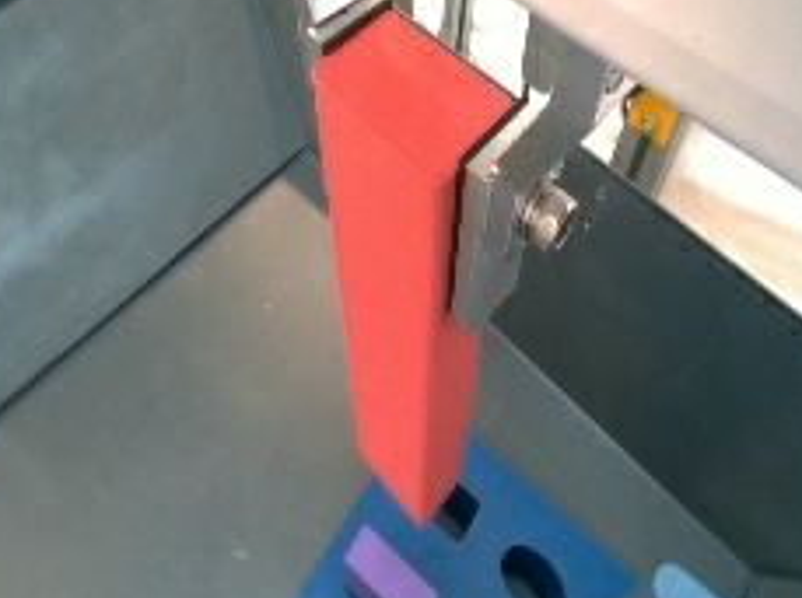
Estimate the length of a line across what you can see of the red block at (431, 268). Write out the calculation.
True size ≈ 14.3 cm
Edge pixels: (404, 23), (455, 479)
Apparent size = √((455 − 404)² + (479 − 23)²) = 459 px
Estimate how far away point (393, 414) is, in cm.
18.7
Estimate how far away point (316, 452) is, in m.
0.452
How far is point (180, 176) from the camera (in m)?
0.531
